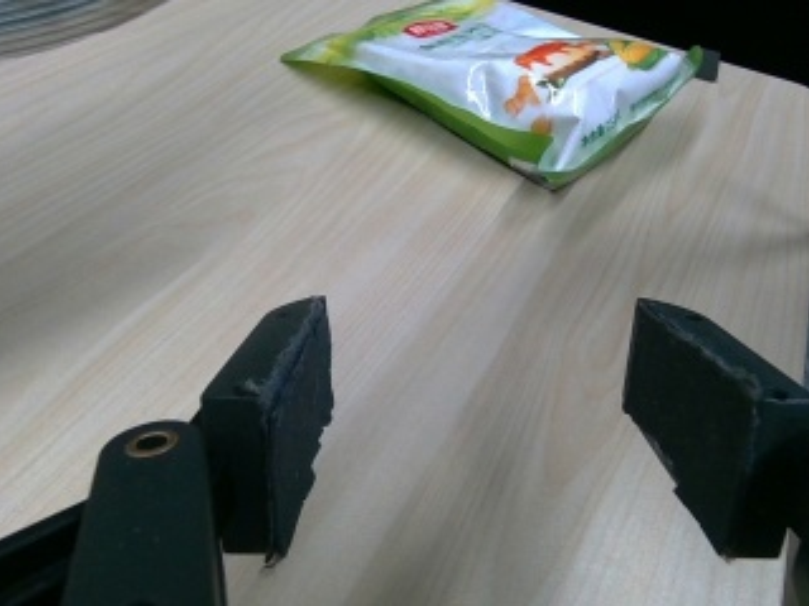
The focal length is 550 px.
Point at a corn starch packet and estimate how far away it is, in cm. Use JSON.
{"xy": [544, 94], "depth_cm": 25.2}
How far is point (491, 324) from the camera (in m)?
0.210
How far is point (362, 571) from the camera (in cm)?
14.9
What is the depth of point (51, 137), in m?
0.268
